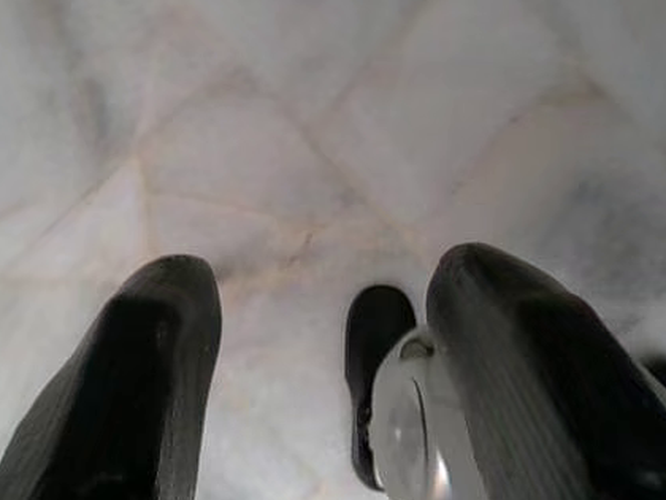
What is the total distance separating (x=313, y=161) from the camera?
0.677 meters

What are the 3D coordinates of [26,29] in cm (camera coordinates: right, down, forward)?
(-34.1, -24.5, 68.6)

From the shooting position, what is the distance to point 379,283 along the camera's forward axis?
673mm

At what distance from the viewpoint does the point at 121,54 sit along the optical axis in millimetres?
679

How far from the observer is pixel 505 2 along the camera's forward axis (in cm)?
68.8

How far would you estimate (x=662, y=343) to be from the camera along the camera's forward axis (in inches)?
26.81

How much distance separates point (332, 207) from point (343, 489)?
0.288 metres

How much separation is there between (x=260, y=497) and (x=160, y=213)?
1.018 ft

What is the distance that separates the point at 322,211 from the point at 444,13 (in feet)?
0.808

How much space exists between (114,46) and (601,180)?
53.2 centimetres

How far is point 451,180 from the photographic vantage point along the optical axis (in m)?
0.679

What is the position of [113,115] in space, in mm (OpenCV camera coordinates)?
(-236, -145, 676)

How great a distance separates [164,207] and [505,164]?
358 millimetres

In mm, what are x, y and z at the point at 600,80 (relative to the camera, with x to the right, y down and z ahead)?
(276, -176, 688)

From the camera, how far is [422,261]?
0.676 metres

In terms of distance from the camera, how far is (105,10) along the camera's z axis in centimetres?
68.3

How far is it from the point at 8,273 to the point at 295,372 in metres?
0.324

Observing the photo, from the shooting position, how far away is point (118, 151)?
2.212 ft
